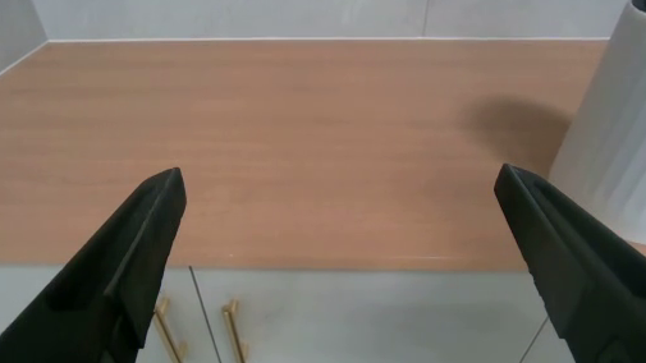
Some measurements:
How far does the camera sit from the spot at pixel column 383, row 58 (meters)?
0.778
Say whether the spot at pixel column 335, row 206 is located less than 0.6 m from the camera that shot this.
yes
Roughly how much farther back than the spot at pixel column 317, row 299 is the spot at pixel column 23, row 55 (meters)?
0.370
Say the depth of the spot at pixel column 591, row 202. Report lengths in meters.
0.402
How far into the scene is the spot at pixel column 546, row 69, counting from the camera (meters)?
0.742
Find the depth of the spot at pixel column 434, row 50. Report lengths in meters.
0.806
